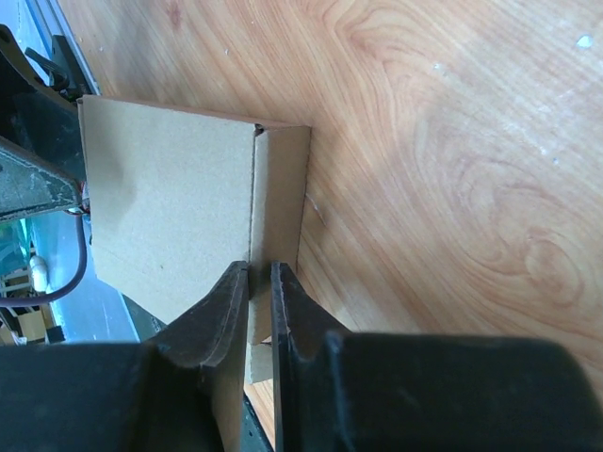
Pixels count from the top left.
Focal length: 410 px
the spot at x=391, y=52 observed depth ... 12 cm
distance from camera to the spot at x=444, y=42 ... 11 cm
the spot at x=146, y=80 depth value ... 24 cm
